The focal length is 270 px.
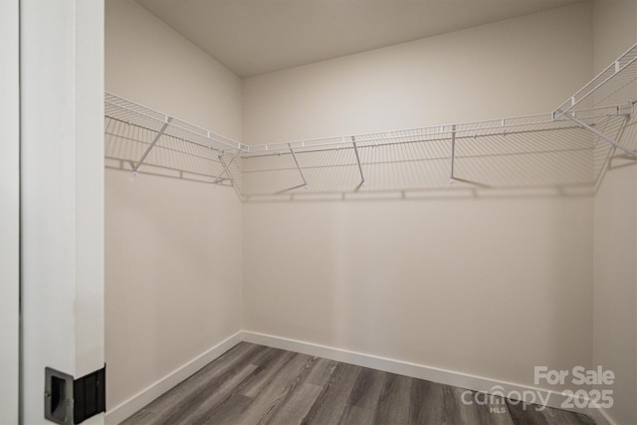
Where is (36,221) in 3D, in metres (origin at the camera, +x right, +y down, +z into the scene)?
(-0.48, 0.02, 0.45)

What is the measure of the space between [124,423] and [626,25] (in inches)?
132

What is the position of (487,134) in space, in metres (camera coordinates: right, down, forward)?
(1.11, -0.51, 1.75)

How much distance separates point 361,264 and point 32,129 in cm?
190

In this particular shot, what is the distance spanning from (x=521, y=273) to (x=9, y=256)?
222 centimetres

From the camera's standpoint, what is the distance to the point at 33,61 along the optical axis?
45cm

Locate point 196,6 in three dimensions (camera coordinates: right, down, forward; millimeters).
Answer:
(-751, -1269, 1643)

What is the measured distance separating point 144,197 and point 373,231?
1.57 m

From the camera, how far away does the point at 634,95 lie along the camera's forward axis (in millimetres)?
1297

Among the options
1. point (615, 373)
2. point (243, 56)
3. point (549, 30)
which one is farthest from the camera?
point (243, 56)

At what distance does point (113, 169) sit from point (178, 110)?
625 mm

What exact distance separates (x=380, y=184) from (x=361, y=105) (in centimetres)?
64

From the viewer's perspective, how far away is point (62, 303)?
430 mm

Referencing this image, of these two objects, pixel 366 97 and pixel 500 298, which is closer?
pixel 500 298

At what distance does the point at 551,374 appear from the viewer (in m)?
1.65

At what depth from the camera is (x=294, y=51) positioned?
2088 millimetres

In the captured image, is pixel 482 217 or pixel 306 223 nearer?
pixel 482 217

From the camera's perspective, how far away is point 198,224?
6.64 feet

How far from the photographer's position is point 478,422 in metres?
1.50

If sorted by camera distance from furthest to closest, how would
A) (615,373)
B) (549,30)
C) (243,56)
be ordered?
(243,56) > (549,30) > (615,373)

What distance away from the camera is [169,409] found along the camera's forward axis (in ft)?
5.24

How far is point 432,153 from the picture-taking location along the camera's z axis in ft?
6.16
